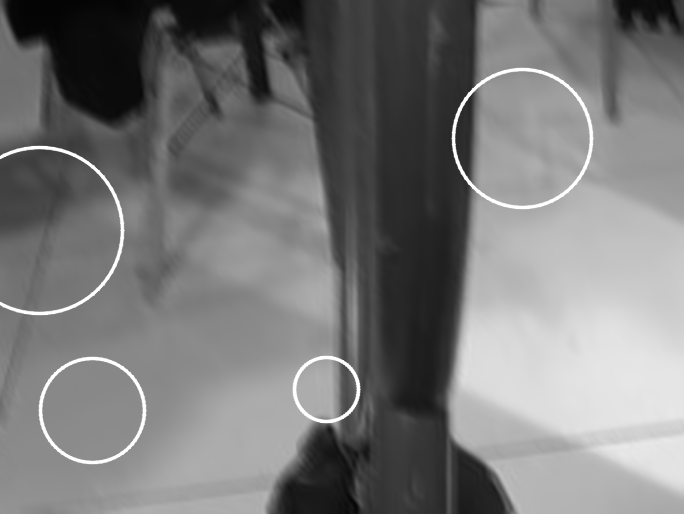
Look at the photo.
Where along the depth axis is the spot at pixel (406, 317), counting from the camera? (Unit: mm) The distance from the camera to the spot at pixel (406, 317) comes out to 67 millimetres.
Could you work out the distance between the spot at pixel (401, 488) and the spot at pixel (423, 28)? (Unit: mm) The spot at pixel (401, 488) and the spot at pixel (423, 28) sit about 31 millimetres from each other.
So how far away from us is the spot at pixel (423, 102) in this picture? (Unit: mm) The spot at pixel (423, 102) lies at roughly 63 millimetres from the camera.
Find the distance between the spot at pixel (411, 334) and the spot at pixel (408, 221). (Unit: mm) Going straight from the spot at pixel (411, 334) to the spot at pixel (408, 221) covers 8 millimetres.
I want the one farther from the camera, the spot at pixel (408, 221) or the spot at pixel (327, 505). Of the spot at pixel (408, 221) and the spot at pixel (327, 505), the one farther from the camera is the spot at pixel (327, 505).
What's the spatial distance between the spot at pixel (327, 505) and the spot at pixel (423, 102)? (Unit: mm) The 3D distance between the spot at pixel (327, 505) and the spot at pixel (423, 102) comes to 39 millimetres.
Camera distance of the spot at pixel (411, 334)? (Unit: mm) The distance from the camera to the spot at pixel (411, 334) comes out to 68 millimetres.
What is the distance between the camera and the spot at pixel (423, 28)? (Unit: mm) The estimated depth of the spot at pixel (423, 28) from the camera is 62 millimetres.
